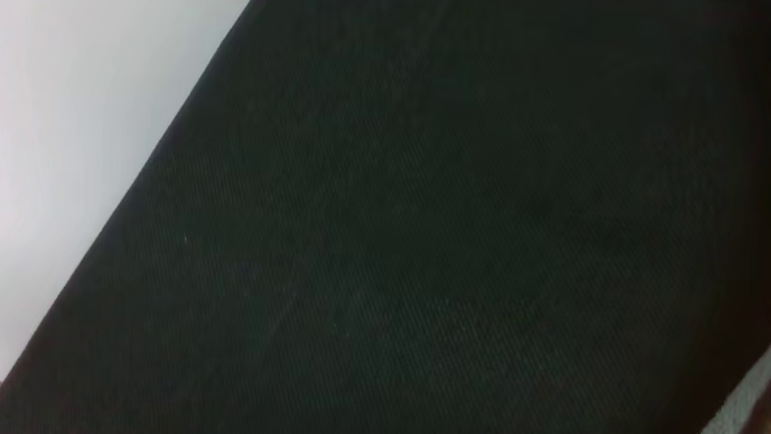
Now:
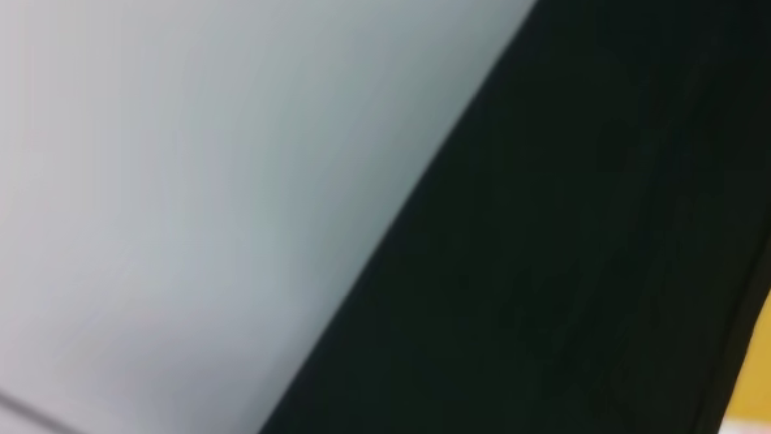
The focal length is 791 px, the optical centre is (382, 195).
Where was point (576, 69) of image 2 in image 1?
out of view
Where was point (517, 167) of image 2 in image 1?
[309, 49]
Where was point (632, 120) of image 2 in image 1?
[415, 0]
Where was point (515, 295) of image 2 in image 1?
[304, 171]
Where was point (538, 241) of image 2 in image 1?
[327, 119]
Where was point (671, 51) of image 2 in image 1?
out of view
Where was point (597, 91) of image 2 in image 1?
out of view
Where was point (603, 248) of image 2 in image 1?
[386, 121]
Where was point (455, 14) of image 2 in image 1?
out of view
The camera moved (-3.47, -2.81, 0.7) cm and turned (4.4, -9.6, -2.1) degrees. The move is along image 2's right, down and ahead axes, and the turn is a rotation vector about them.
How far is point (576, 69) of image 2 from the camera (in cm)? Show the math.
Match in image 1: out of view, so can't triangulate
Depth ~ 40.9 cm
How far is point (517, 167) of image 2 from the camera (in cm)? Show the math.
Match in image 1: (309, 49)
Lens distortion: small
Corrected for the turn = (309, 49) rotated by (-4.4, 9.6, 2.1) degrees = (446, 111)
Parallax in x = 446 - 517 = -71 px
Pixels from centre = 446 - 382 = 64 px
Depth = (focal length * move right - pixels from centre * move ahead) / parallax = (791 * (-3.47) - 64 * 0.7) / (-71) = (-2744.77 - 44.8) / (-71) = -2789.57 / (-71) = 39.3 cm
